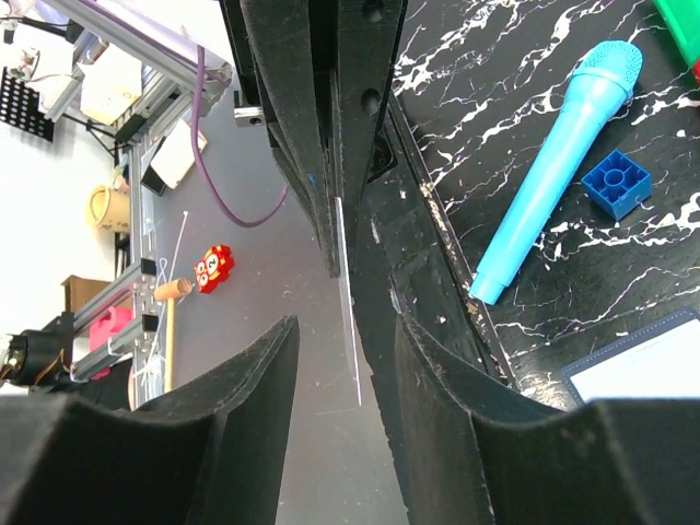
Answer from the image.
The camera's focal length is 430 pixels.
Horizontally in the image, which side of the small blue brick at 618,183 is the gripper on?
Left.
Judging by the photo, is the cyan toy microphone left of the gripper fingertips or right of them?
Right.
